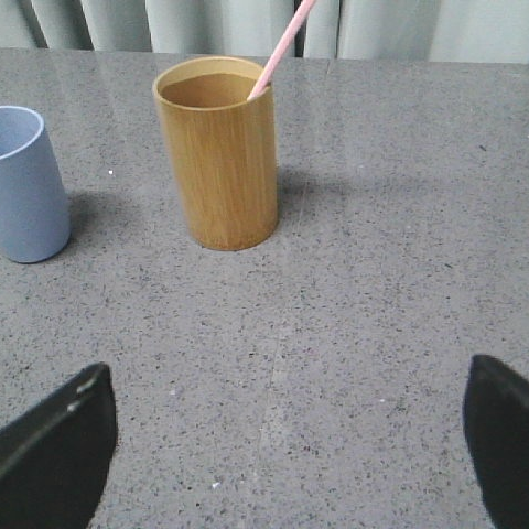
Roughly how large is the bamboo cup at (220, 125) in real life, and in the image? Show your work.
True size ≈ 14.5 cm
Endpoints: (204, 57), (249, 246)
Apparent size = √((249 − 204)² + (246 − 57)²) = 194 px
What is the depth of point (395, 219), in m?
0.46
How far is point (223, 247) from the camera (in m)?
0.43
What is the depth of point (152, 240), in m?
0.45
